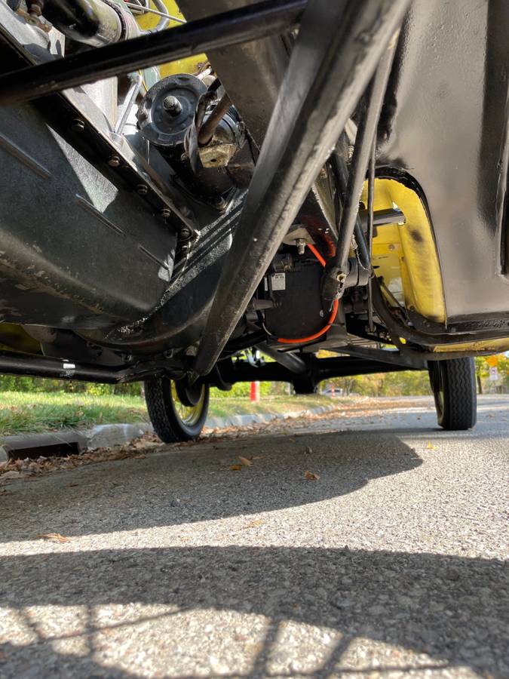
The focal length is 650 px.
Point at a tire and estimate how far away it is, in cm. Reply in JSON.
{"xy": [455, 392], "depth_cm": 293.3}
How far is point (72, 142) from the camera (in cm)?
136.2
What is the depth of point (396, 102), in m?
1.35
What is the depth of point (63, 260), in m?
1.38
